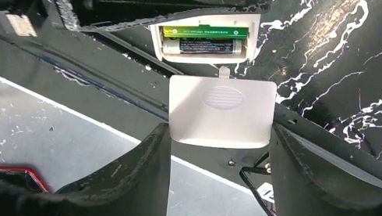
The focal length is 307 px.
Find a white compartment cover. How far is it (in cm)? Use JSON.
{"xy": [222, 111], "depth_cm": 14.6}
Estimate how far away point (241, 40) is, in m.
0.160
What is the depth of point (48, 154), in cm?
46.2
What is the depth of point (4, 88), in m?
0.382
